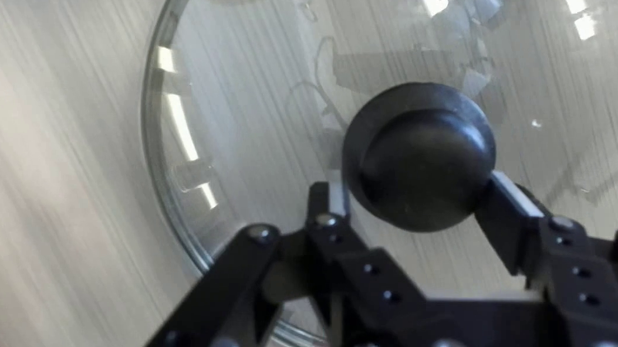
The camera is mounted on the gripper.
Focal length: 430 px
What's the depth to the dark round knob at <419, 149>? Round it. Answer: ~15 cm
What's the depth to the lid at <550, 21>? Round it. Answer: ~19 cm
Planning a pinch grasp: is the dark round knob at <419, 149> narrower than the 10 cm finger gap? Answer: yes
